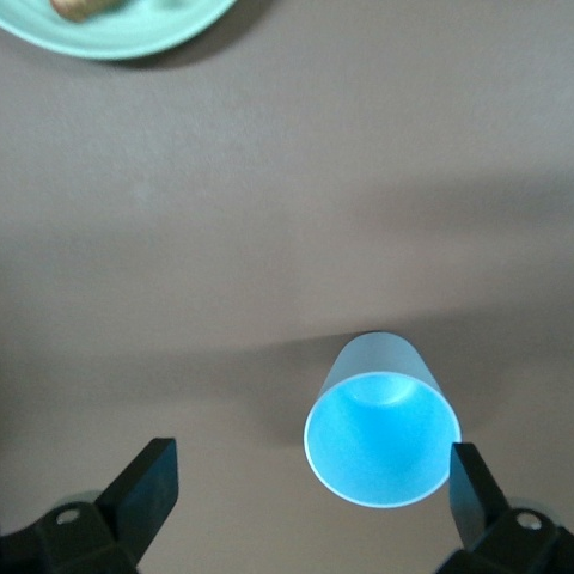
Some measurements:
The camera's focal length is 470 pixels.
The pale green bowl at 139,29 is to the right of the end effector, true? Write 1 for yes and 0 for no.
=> 0
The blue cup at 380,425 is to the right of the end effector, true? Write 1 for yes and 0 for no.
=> 1
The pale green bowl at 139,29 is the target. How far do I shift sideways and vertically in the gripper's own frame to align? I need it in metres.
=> Left by 0.100 metres, up by 0.196 metres
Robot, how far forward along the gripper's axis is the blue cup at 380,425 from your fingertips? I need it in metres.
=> Approx. 0.128 metres
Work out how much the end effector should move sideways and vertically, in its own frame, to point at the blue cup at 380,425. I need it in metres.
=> Right by 0.034 metres, down by 0.034 metres
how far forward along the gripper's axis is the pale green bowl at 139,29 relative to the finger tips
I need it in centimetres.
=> Approx. 10.0 centimetres
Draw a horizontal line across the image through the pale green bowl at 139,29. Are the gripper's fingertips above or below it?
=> Below
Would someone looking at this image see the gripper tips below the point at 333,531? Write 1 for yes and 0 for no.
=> 0
